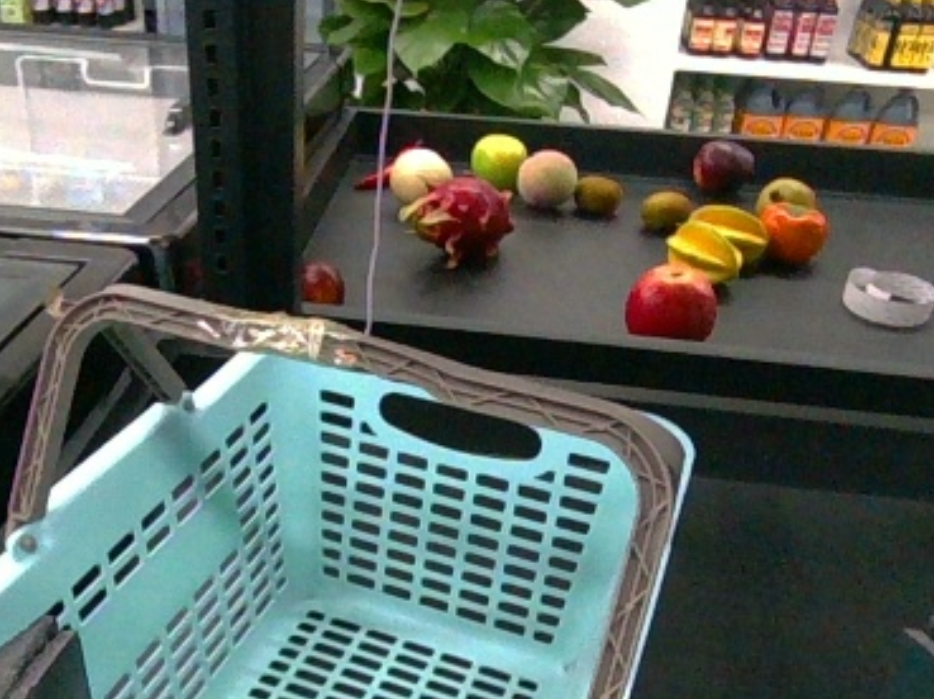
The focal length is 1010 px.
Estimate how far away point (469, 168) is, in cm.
155.5
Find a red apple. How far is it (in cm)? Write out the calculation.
Location: (672, 302)
Edge pixels: (629, 297), (714, 305)
Size in the image = √((714 - 629)² + (305 - 297)²) = 85 px
Real size ≈ 9.0 cm
Distance = focal length × real size / size in the image = 1010 × 9.0 / 85 = 106.9 cm
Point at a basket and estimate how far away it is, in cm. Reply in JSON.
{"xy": [363, 631], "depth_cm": 70.3}
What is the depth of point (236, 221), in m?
0.874
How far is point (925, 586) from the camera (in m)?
0.785
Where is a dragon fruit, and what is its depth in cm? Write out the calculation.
Location: (464, 216)
Edge pixels: (438, 188), (497, 247)
Size in the image = √((497 - 438)² + (247 - 188)²) = 83 px
Real size ≈ 10.4 cm
Distance = focal length × real size / size in the image = 1010 × 10.4 / 83 = 126.6 cm
